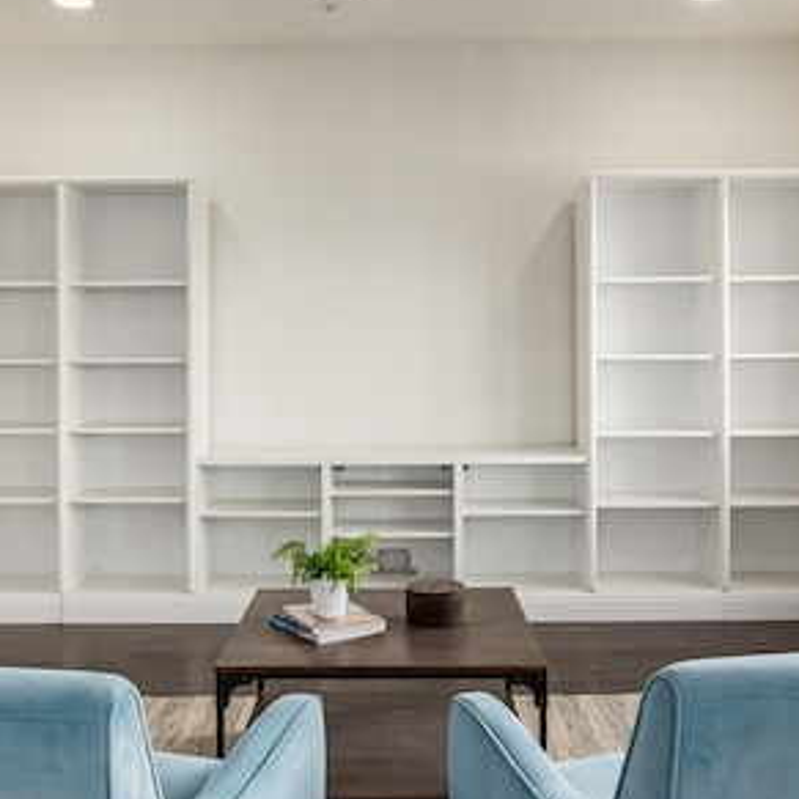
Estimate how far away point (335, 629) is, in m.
2.94
